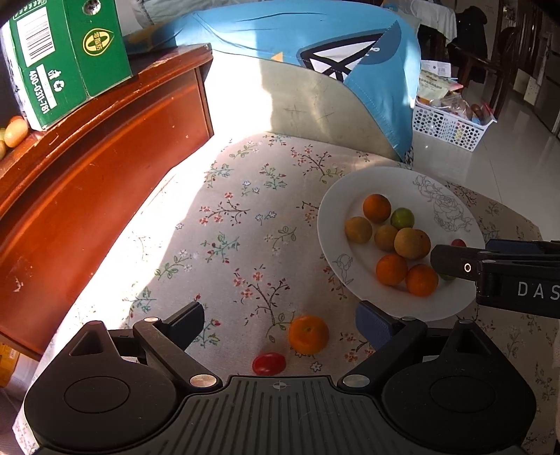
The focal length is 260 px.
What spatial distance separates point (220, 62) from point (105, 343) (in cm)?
40.6

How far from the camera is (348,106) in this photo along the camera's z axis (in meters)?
0.31

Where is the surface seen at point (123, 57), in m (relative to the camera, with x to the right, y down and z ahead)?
(-0.164, -0.191, 0.183)

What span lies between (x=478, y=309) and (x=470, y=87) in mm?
2706

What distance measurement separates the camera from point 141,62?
0.894 feet

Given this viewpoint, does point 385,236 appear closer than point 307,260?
Yes

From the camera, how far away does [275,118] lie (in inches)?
14.69

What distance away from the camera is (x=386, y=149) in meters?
0.34

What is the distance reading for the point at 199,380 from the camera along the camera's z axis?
0.06 m

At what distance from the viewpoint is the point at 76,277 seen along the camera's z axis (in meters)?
0.24

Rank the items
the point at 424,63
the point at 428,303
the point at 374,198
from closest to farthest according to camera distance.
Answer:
1. the point at 428,303
2. the point at 374,198
3. the point at 424,63

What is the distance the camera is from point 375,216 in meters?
0.26

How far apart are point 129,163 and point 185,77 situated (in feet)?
0.50

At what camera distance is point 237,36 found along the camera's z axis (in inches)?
11.20

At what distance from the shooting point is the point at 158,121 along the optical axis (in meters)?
0.30

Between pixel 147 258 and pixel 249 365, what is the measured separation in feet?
0.55

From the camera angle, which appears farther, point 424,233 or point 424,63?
point 424,63

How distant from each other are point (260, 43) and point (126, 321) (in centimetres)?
38.0

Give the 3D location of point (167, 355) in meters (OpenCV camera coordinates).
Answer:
(-0.036, 0.036, 0.071)

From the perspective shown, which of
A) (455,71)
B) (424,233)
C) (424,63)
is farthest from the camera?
(455,71)

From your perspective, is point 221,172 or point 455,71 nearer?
point 221,172

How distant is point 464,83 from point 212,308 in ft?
6.80

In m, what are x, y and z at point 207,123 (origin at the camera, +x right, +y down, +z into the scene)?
(-0.126, -0.204, 0.405)
